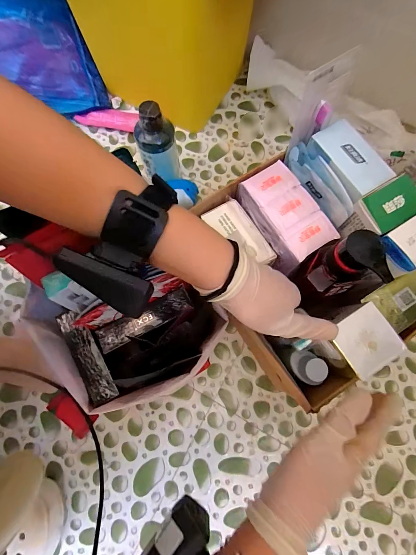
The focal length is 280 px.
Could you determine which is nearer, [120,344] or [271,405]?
[120,344]

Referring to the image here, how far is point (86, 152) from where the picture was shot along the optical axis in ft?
0.60

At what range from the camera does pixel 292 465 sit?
0.725ft

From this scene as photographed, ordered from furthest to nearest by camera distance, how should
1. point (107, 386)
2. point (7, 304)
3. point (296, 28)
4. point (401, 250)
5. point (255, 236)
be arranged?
1. point (296, 28)
2. point (7, 304)
3. point (255, 236)
4. point (107, 386)
5. point (401, 250)

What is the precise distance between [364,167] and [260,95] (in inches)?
13.88

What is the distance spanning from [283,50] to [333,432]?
64.4 cm

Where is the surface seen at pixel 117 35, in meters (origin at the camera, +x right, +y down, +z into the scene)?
(-0.140, -0.373, 0.438)

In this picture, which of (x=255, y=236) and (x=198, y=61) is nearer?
(x=255, y=236)

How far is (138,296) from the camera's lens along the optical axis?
207 millimetres

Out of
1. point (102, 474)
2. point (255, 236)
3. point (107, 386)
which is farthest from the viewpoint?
point (102, 474)

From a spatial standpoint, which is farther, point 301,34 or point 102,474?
point 301,34

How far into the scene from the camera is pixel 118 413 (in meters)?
0.40

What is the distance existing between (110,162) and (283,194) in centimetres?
20.4

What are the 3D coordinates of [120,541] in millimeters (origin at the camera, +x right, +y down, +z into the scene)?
(-110, 332, 357)

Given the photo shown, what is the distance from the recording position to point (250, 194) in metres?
0.33

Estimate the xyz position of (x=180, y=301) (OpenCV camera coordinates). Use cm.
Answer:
(-3.1, 2.8, 32.1)

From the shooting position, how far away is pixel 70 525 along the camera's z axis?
1.188 ft

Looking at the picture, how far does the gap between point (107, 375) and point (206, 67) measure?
547mm

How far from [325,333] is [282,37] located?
56.0 centimetres

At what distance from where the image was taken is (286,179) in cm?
32.9

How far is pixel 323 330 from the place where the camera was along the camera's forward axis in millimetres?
249

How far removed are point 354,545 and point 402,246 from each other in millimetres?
377

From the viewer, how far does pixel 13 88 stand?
0.563 ft
